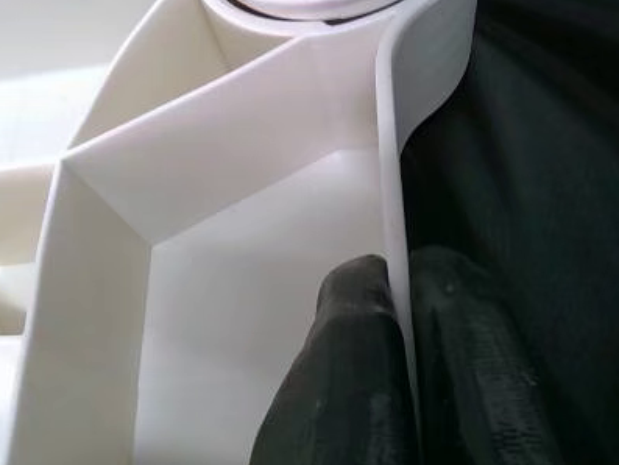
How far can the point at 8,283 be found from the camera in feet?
0.567

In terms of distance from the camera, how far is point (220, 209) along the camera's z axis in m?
0.162

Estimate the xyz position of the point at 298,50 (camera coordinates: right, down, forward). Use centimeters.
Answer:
(-0.2, -3.6, 12.6)

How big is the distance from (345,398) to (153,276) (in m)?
0.107

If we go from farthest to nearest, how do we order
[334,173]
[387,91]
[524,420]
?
[334,173], [387,91], [524,420]

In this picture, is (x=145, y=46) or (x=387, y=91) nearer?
(x=387, y=91)

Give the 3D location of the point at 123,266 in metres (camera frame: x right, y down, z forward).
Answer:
(-0.043, 0.008, 0.151)

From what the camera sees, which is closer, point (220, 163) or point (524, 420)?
point (524, 420)

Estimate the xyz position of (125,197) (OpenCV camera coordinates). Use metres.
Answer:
(-0.042, -0.008, 0.149)

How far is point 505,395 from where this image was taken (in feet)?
0.194

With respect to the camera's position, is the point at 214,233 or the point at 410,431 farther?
the point at 214,233

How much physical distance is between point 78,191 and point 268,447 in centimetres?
9.5

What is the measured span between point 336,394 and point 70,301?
84 mm

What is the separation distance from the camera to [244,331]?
0.144 metres

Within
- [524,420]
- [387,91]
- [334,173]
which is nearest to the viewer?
[524,420]

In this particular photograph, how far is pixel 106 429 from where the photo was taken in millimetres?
130

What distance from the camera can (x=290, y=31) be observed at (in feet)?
0.415

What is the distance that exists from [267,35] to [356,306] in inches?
3.07

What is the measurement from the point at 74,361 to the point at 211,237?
0.153ft

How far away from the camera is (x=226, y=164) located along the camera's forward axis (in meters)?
0.150

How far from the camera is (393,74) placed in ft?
0.401

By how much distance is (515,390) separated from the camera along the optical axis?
0.060 metres
